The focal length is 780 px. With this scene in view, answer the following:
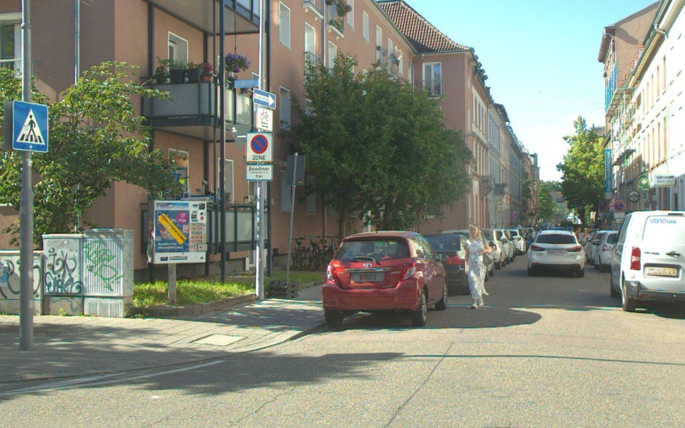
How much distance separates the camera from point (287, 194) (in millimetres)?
28042

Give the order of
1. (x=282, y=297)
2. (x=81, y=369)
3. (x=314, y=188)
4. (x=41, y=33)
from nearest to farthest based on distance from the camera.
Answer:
1. (x=81, y=369)
2. (x=282, y=297)
3. (x=41, y=33)
4. (x=314, y=188)

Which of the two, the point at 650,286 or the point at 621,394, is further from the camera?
the point at 650,286

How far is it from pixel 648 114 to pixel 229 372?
147 feet

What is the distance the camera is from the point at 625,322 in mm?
12736

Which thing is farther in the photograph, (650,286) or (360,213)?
(360,213)

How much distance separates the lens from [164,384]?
814 cm

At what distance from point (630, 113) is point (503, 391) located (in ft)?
189

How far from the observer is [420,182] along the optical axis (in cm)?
2570

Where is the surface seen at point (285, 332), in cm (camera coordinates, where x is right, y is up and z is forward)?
(-89, -176, 1220)

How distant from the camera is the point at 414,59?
5173 centimetres

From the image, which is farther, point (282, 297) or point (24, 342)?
point (282, 297)

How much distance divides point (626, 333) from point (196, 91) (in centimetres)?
1080

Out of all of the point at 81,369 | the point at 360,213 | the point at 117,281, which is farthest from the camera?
the point at 360,213

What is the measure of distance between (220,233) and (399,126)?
9.33 metres

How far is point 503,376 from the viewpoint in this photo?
791 centimetres

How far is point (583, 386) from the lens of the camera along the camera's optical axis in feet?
24.9

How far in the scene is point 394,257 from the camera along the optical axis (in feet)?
41.3

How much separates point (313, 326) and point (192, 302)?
8.30 feet

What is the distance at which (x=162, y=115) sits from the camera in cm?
1809

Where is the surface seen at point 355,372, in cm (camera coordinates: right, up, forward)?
(14, -167, 863)

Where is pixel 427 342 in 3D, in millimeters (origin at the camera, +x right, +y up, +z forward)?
(1183, -1702, 10824)

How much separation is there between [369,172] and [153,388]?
17647mm
